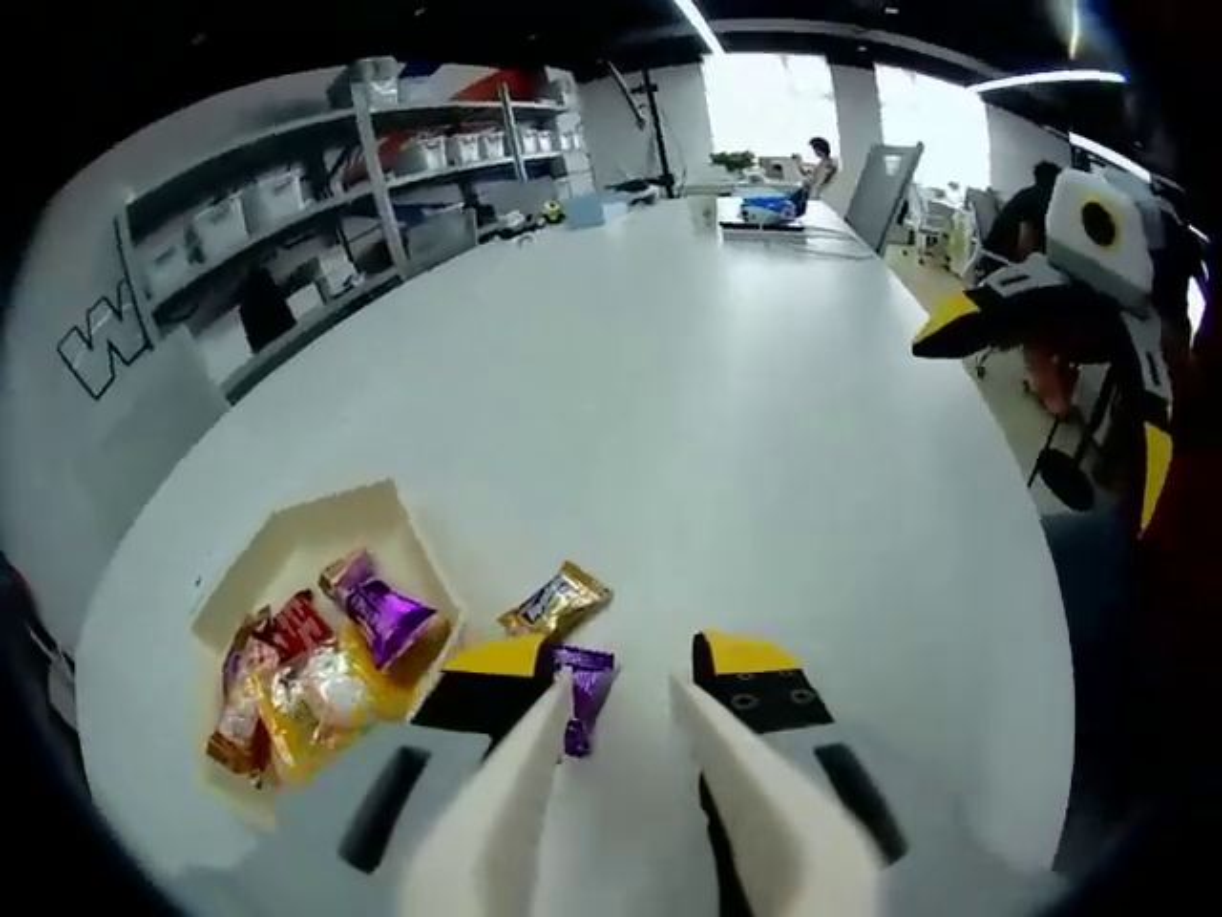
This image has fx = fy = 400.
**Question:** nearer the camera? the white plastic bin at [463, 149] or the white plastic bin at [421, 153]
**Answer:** white plastic bin at [421, 153]

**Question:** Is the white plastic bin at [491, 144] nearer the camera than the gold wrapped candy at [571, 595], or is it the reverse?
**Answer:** gold wrapped candy

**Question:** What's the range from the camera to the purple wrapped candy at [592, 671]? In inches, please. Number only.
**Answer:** 5.5

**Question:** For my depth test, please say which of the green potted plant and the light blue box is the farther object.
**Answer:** green potted plant

